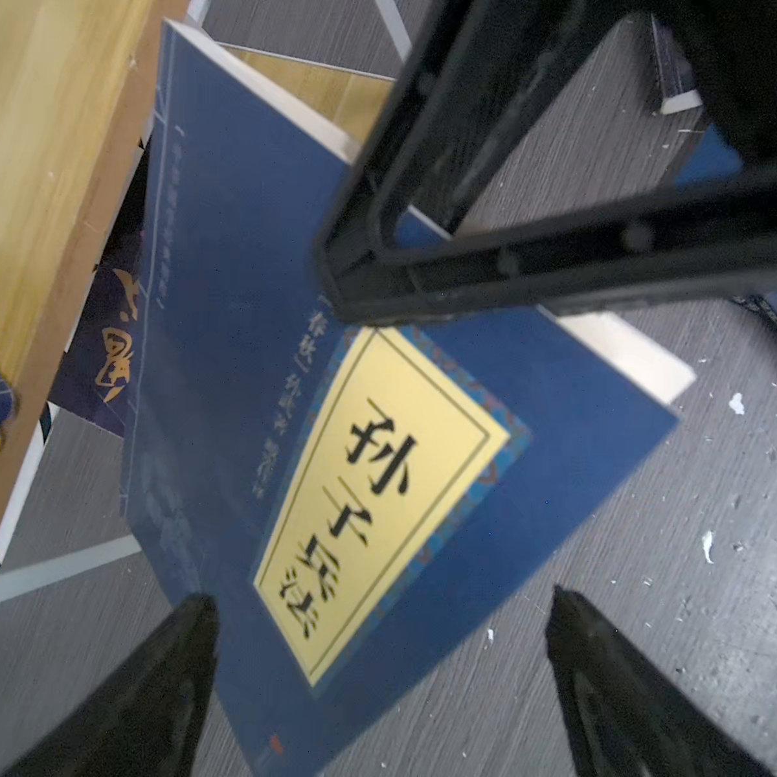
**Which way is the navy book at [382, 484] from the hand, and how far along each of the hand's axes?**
right 0.001m, up 0.025m, forward 0.012m

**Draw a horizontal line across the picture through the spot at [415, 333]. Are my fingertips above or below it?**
below

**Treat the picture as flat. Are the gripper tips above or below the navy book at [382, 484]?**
below

